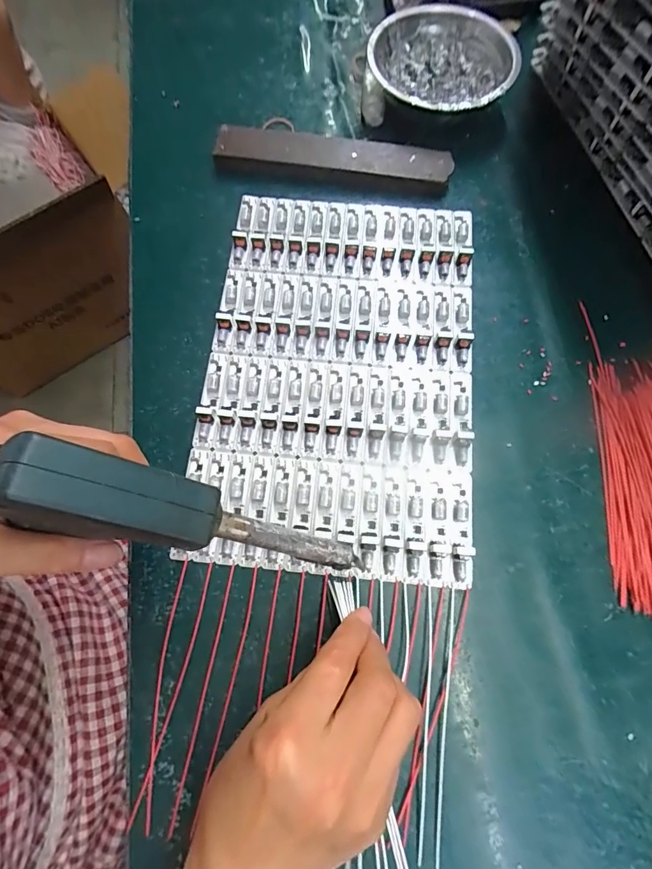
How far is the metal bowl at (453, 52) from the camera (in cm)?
37.4
